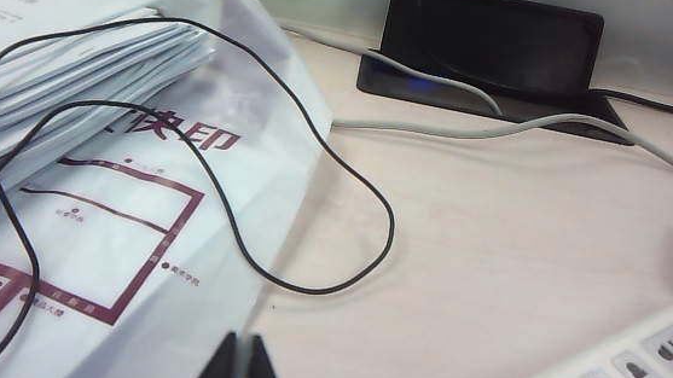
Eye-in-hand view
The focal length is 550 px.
- fingertips to the power strip under 0.15 m?
Options: No | Yes
- No
